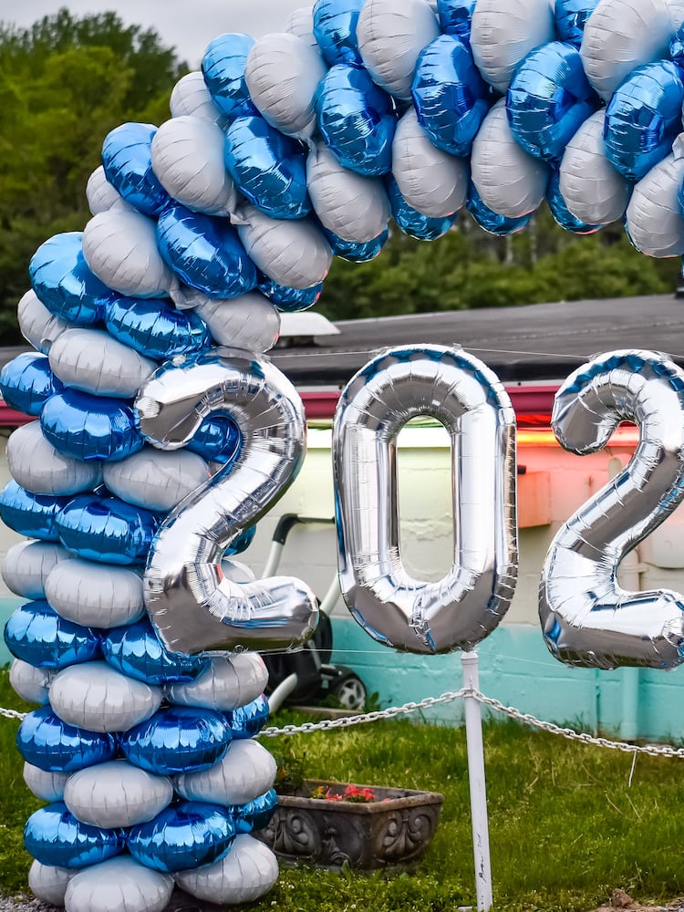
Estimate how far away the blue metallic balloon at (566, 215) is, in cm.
475.4
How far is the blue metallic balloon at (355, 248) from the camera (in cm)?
515.6
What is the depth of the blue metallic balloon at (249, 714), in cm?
552.7
